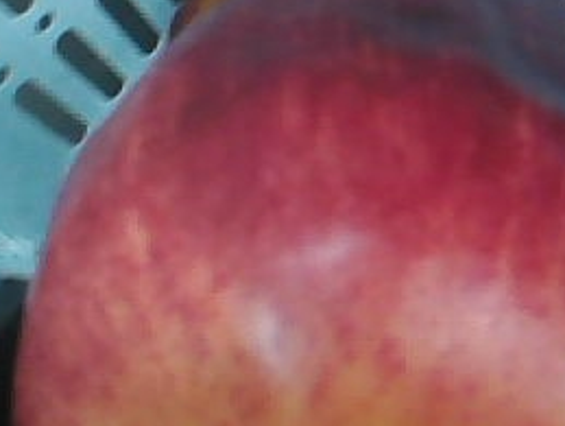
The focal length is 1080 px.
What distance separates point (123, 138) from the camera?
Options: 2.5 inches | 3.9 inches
3.9 inches
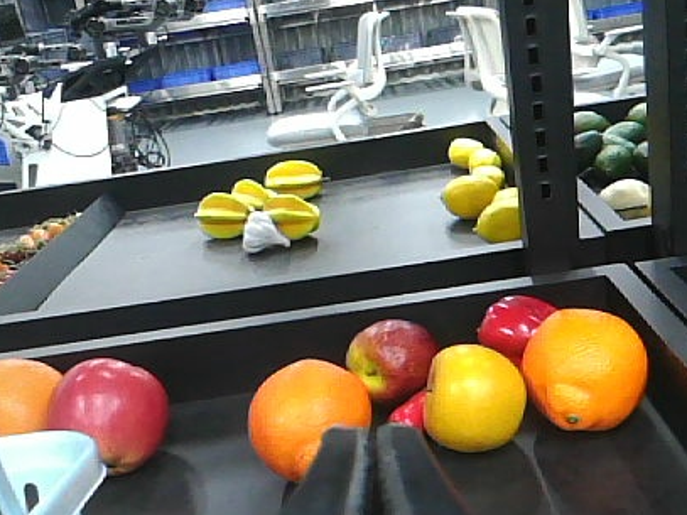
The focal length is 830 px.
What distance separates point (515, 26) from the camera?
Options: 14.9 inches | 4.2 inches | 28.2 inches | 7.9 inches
28.2 inches
